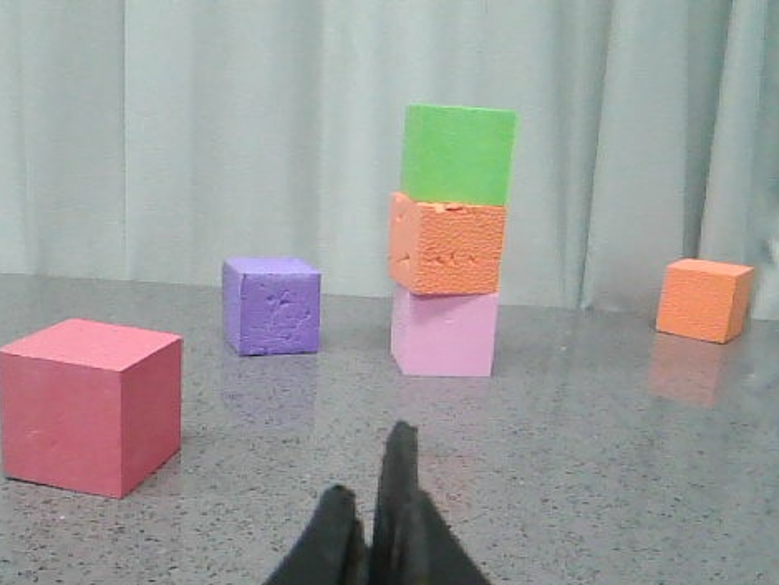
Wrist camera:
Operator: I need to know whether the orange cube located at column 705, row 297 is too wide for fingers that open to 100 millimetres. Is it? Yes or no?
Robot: No
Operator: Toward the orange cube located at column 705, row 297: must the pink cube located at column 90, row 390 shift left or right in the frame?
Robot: Right
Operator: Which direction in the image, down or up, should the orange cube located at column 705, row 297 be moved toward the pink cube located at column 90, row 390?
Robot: Down
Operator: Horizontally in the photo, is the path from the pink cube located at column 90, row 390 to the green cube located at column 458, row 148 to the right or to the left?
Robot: Right
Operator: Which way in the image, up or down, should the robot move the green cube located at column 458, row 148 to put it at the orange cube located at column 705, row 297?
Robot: Down
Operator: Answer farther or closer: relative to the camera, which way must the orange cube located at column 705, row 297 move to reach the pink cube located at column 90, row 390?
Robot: Closer
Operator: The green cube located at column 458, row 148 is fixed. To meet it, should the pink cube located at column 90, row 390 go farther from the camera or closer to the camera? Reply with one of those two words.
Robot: Farther
